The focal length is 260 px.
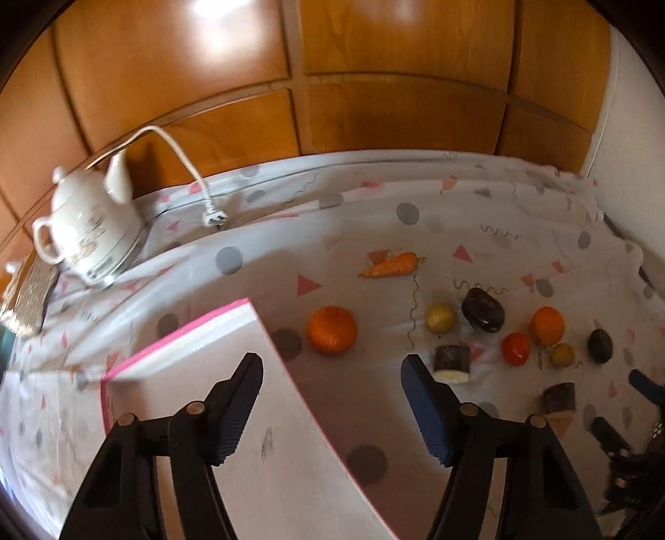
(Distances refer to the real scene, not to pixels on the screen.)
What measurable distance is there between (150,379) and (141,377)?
0.011m

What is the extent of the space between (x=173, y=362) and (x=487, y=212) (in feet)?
1.374

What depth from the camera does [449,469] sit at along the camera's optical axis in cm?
14.0

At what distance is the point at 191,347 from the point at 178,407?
5.7 cm

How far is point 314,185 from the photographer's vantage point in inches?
13.22

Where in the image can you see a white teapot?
(89, 224)

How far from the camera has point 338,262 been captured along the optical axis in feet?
0.867

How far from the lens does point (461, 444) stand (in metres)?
0.060

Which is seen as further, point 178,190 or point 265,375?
point 178,190

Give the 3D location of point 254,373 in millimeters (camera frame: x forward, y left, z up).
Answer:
(103, 33, -36)

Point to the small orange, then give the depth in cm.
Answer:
(332,330), 18.7 cm

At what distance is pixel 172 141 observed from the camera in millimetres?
228

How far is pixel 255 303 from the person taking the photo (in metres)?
0.236

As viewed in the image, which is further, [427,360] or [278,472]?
[427,360]

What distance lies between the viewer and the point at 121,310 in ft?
0.744

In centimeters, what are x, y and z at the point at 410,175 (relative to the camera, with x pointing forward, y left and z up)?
(32.5, -11.4, 16.3)

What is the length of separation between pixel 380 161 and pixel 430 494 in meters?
0.417

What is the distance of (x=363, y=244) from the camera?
0.278m

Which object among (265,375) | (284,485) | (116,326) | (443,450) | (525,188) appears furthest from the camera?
(525,188)
